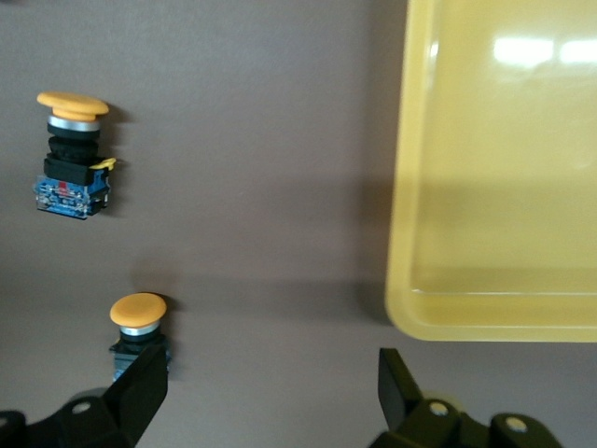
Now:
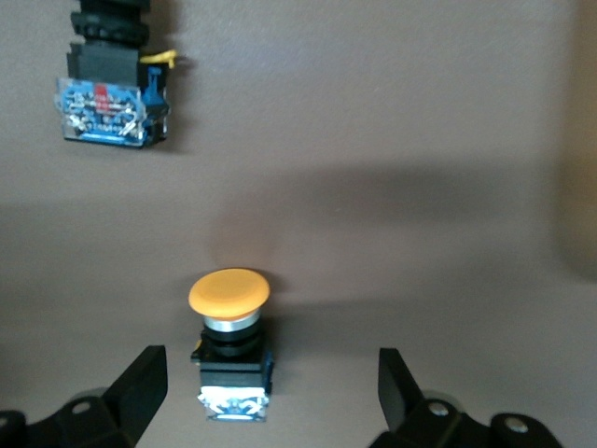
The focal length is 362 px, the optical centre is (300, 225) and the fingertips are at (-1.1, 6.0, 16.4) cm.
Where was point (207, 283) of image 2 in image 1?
[123, 303]
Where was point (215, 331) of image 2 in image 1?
[125, 335]
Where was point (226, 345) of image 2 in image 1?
[133, 344]
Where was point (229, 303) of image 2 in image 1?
[135, 318]
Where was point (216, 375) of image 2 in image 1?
[125, 363]
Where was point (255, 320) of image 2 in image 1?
[154, 328]
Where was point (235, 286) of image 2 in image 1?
[142, 305]
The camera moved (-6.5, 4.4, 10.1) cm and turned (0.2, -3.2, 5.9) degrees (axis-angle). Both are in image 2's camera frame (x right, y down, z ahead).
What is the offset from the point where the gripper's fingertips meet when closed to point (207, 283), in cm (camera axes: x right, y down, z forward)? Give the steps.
Same point in image 1: (123, 303)
Lens distortion: small
With the camera's turn undone = (123, 303) rotated by (-0.2, 3.2, -5.9) degrees = (156, 319)
Disparity in x = 156 - 207 = -51 px
Pixels from centre = 156 - 300 = -144 px
Depth = (focal length * move right - pixels from centre * move ahead) / disparity = (362 * (-6.5) - (-144) * 10.1) / (-51) = (-2353 - (-1454.4)) / (-51) = -898.6 / (-51) = 17.6 cm
Right of the camera = (x - centre x) * depth / focal length = (207 - 300) * 17.6 / 362 = -4.5 cm
Down from the camera = (y - centre y) * depth / focal length = (283 - 225) * 17.6 / 362 = 2.8 cm
Offset = (right, down, depth) - fingertips = (-4.5, 2.8, 17.6) - (-1.1, 6.0, 16.4) = (-3.4, -3.2, 1.2) cm
Between the fingers? no
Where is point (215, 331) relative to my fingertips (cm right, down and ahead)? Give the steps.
Same point in image 1: (125, 335)
Lens distortion: small
With the camera's turn undone = (125, 335) rotated by (-0.2, 3.2, -5.9) degrees = (161, 350)
Disparity in x = 161 - 215 = -54 px
Pixels from centre = 161 - 300 = -139 px
Depth = (focal length * move right - pixels from centre * move ahead) / disparity = (362 * (-6.5) - (-139) * 10.1) / (-54) = (-2353 - (-1403.9)) / (-54) = -949.1 / (-54) = 17.6 cm
Right of the camera = (x - centre x) * depth / focal length = (215 - 300) * 17.6 / 362 = -4.1 cm
Down from the camera = (y - centre y) * depth / focal length = (331 - 225) * 17.6 / 362 = 5.2 cm
Offset = (right, down, depth) - fingertips = (-4.1, 5.2, 17.6) - (-1.1, 6.0, 16.4) = (-3.0, -0.8, 1.2) cm
Between the fingers? maybe
